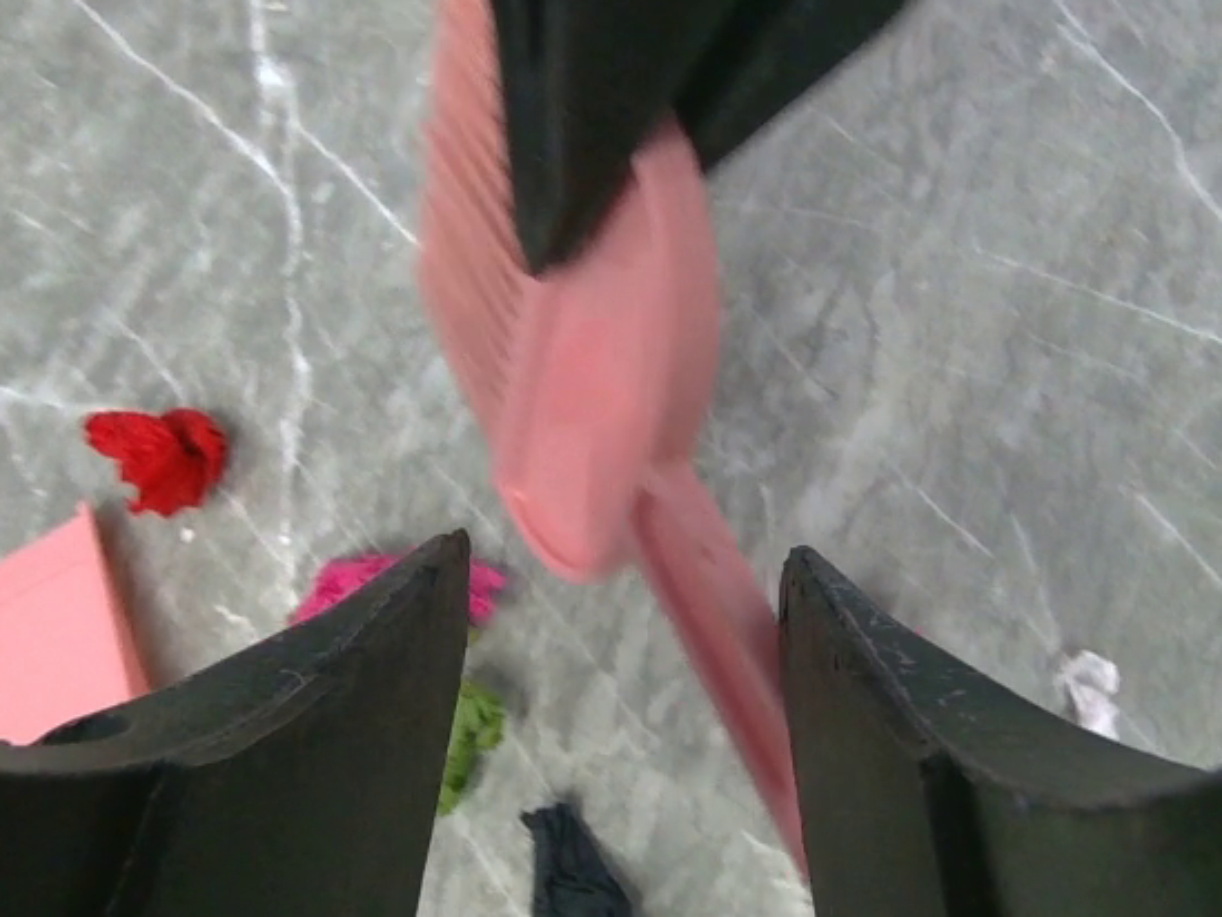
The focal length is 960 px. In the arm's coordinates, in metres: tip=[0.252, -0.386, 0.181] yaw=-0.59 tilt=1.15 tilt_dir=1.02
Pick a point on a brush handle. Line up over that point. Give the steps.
Brush handle: pixel (695, 566)
Spot straight below the gripper: (636, 577)
Offset right in the image ≈ 0.010 m
Offset up in the image ≈ 0.001 m
Image right, in the arm's axes = (cos(yaw), sin(yaw)) = (cos(-0.59), sin(-0.59)) = (0.831, -0.556)
Image up, in the arm's axes = (-sin(yaw), cos(yaw)) = (0.556, 0.831)
Move = offset right · image right + offset up · image up = 0.010 · (0.831, -0.556) + 0.001 · (0.556, 0.831) = (0.009, -0.005) m
New position = tip + move = (0.252, -0.386) + (0.009, -0.005) = (0.261, -0.391) m
Distance to move = √(0.009² + (-0.005)²) = 0.010 m
Lined up to begin with (within 0.02 m)? 0.010 < 0.02, so yes
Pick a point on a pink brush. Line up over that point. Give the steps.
Pink brush: pixel (584, 348)
Spot straight below the gripper: (636, 577)
Offset right in the image ≈ -0.010 m
Offset up in the image ≈ 0.040 m
Image right, in the arm's axes = (cos(yaw), sin(yaw)) = (cos(-0.59), sin(-0.59)) = (0.831, -0.556)
Image up, in the arm's axes = (-sin(yaw), cos(yaw)) = (0.556, 0.831)
Move = offset right · image right + offset up · image up = -0.010 · (0.831, -0.556) + 0.040 · (0.556, 0.831) = (0.014, 0.039) m
New position = tip + move = (0.252, -0.386) + (0.014, 0.039) = (0.266, -0.347) m
Distance to move = √(0.014² + 0.039²) = 0.041 m
Lined up to begin with (within 0.02 m)? 0.041 ≥ 0.02, so no
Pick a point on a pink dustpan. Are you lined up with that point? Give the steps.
Pink dustpan: pixel (7, 655)
Spot straight below the gripper: (636, 577)
Offset right in the image ≈ -0.233 m
Offset up in the image ≈ -0.008 m
Image right, in the arm's axes = (cos(yaw), sin(yaw)) = (cos(-0.59), sin(-0.59)) = (0.831, -0.556)
Image up, in the arm's axes = (-sin(yaw), cos(yaw)) = (0.556, 0.831)
Move = offset right · image right + offset up · image up = -0.233 · (0.831, -0.556) + (-0.008) · (0.556, 0.831) = (-0.198, 0.123) m
New position = tip + move = (0.252, -0.386) + (-0.198, 0.123) = (0.054, -0.263) m
Distance to move = √((-0.198)² + 0.123²) = 0.233 m
Lined up (within 0.02 m)? 0.233 ≥ 0.02, so no
